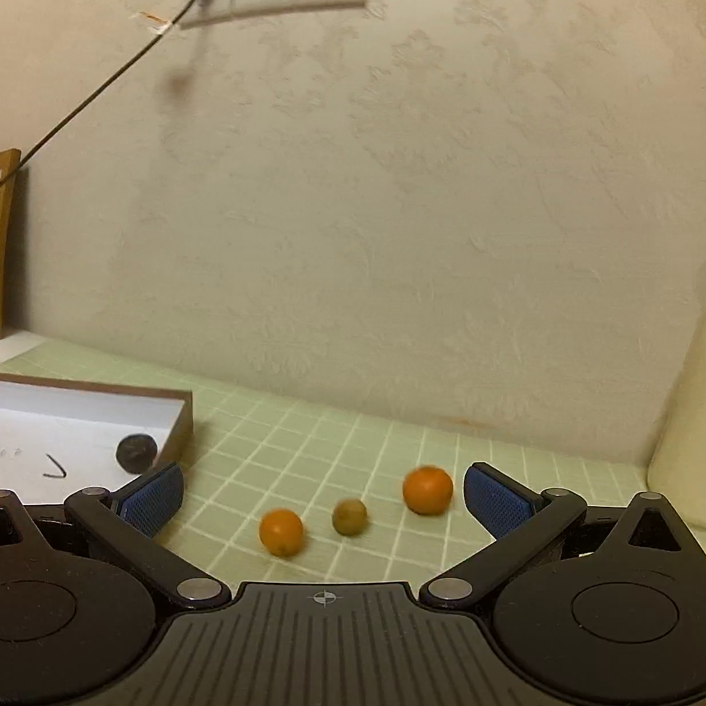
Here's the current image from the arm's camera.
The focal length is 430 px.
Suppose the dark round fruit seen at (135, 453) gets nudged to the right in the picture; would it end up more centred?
Yes.

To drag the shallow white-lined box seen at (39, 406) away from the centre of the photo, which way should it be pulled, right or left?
Left.

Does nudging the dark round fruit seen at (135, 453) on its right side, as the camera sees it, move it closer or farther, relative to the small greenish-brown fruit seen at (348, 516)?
Farther.

